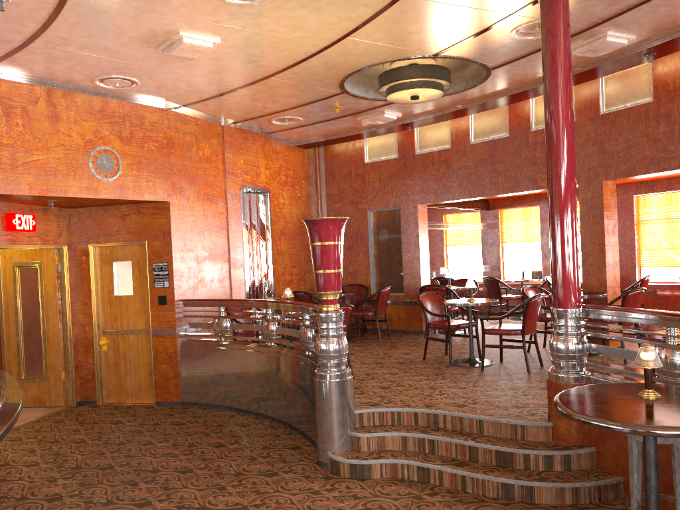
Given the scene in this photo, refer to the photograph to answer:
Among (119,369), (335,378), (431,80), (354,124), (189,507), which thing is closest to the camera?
(189,507)

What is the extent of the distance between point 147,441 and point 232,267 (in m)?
2.89

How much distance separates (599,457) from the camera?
414cm

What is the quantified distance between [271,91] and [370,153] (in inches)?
136

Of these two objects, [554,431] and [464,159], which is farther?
[464,159]

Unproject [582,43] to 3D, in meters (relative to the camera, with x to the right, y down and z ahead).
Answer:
(2.28, -2.06, 5.52)

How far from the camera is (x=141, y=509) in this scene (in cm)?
414

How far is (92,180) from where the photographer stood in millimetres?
6297

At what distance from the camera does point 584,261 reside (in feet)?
23.9

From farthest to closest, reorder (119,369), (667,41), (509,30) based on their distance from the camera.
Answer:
(119,369)
(667,41)
(509,30)

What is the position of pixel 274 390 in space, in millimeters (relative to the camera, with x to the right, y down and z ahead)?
(-683, 1332, 6144)

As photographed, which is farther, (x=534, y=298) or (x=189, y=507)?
(x=534, y=298)

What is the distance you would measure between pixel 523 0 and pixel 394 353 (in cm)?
454

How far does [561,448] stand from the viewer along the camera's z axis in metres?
4.20

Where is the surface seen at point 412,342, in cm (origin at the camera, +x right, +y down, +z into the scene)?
(105, 115, 855)

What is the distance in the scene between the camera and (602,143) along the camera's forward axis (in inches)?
276

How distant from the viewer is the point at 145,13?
4.44m

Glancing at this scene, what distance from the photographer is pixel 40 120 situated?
5.90 m

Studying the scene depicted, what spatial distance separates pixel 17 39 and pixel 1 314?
152 inches

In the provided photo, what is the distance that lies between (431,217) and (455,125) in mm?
1704

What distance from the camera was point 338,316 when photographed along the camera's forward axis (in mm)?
4781

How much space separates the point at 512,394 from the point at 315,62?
3637mm

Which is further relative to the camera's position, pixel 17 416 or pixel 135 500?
pixel 135 500
